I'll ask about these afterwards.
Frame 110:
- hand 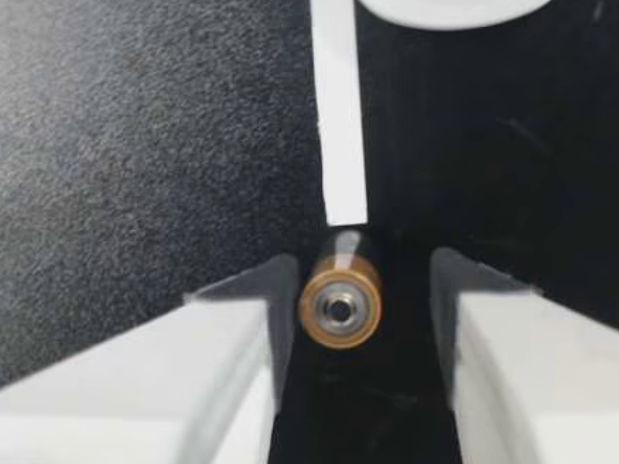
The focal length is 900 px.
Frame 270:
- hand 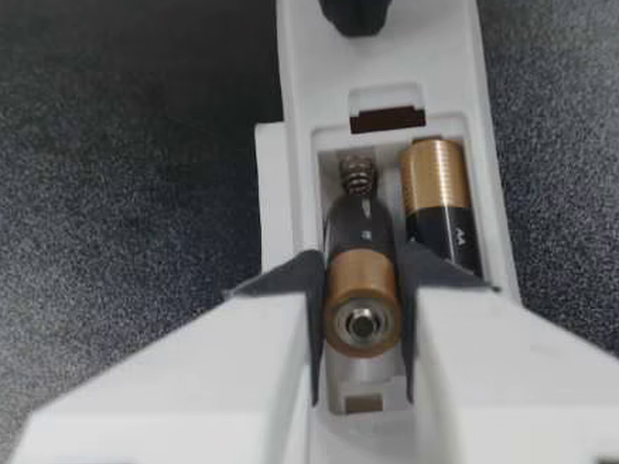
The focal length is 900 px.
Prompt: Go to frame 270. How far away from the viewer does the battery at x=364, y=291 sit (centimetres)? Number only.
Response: 12.0

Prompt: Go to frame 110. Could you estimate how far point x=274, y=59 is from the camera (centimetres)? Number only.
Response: 19.1

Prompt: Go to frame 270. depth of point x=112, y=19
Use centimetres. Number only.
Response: 23.9

